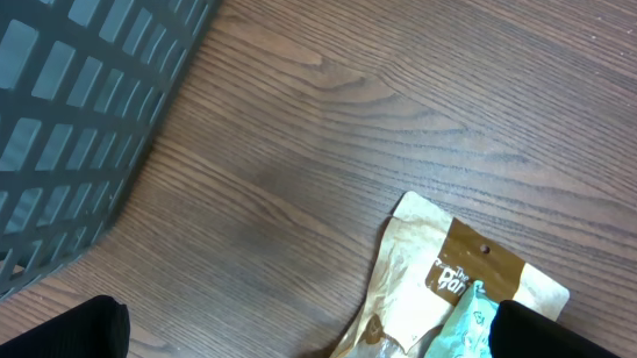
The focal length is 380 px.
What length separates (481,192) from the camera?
0.32m

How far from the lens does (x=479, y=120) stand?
315 millimetres

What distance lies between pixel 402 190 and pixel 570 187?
13.4 centimetres

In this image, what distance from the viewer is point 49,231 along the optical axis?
21.8cm

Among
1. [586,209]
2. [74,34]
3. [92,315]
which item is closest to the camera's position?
[92,315]

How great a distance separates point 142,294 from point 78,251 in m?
0.08

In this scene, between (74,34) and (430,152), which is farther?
(430,152)

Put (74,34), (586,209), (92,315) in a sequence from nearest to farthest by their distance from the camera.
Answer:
(92,315)
(74,34)
(586,209)

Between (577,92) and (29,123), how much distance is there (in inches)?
14.65

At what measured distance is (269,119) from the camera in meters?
0.32

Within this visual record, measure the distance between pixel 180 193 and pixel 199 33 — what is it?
0.444ft

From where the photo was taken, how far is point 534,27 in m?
0.31

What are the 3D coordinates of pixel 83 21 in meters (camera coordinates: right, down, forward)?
(-0.109, -0.073, 0.171)

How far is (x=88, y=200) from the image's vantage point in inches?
9.83

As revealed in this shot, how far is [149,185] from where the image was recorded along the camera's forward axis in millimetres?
327

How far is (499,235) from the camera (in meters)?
0.31

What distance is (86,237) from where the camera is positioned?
0.28 meters

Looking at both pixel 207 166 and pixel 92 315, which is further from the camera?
pixel 207 166

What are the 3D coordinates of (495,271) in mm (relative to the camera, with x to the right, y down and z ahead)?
(143, 75, 308)

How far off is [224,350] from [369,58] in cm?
28.1

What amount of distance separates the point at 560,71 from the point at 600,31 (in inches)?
1.70

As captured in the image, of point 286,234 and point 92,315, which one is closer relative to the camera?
point 92,315

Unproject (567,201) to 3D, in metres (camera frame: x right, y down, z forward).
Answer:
(0.202, 0.019, 0.312)
